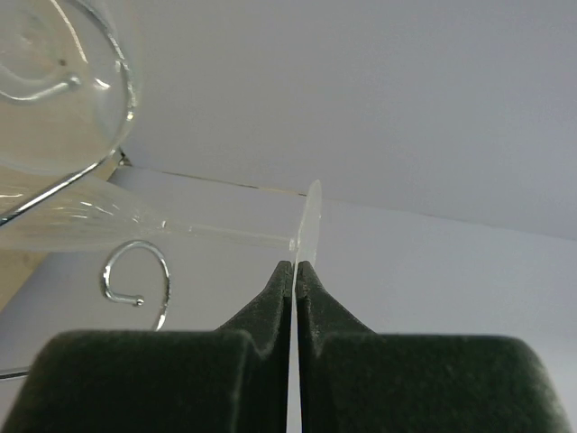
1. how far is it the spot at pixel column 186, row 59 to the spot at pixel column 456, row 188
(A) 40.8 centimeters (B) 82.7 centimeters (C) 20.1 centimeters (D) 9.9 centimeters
(A)
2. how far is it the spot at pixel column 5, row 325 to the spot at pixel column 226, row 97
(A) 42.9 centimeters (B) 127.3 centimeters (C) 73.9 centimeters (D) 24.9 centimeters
(A)
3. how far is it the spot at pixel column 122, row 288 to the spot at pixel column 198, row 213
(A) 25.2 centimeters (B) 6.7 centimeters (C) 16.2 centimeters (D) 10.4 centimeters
(C)
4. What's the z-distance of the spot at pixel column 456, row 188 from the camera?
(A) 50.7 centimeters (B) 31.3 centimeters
(A)
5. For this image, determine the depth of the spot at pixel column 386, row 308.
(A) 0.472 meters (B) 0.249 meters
(A)
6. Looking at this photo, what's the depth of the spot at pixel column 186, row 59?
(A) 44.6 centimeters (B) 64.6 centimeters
(A)
